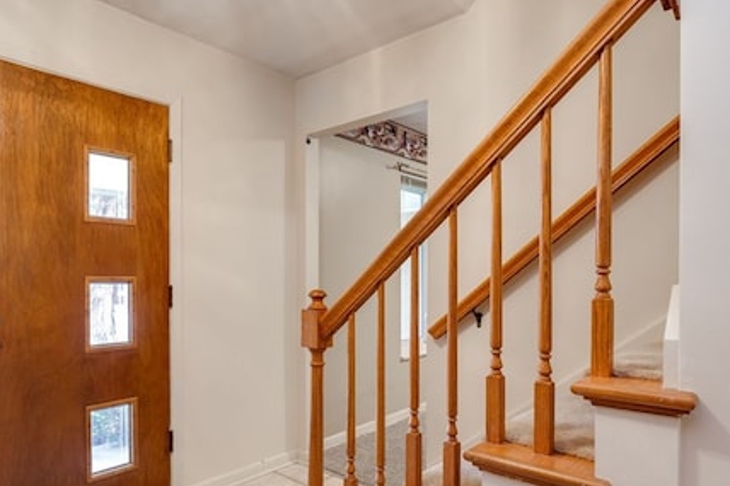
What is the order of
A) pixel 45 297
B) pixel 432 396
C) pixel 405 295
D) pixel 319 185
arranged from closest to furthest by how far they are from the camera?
pixel 45 297, pixel 432 396, pixel 319 185, pixel 405 295

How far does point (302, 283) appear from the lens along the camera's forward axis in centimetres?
295

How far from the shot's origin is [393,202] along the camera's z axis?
412cm

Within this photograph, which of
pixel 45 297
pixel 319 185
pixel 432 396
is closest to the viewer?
pixel 45 297

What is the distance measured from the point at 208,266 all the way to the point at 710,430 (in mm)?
2147

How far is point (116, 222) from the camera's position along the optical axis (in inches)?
82.9

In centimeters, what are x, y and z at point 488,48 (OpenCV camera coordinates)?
(53, -86, 232)

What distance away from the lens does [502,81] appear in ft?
7.37

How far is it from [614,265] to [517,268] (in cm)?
33

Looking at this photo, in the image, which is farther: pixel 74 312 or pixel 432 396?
pixel 432 396

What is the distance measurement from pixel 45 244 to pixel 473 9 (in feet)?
7.18

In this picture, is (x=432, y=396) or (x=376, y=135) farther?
(x=376, y=135)

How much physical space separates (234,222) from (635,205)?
185cm

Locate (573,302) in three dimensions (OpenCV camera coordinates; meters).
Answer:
(0.78, 0.24, 1.96)

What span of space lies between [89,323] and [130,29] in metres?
1.39

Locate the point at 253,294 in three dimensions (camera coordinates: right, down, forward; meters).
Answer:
(-0.66, 0.30, 2.73)

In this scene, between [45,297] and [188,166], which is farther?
[188,166]

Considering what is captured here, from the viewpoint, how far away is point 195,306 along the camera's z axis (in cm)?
241

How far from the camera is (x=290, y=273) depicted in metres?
2.97

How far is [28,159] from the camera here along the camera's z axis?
5.99ft

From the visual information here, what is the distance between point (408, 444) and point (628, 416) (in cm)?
57

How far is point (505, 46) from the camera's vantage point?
2.25m

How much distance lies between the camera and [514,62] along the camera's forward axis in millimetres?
2205
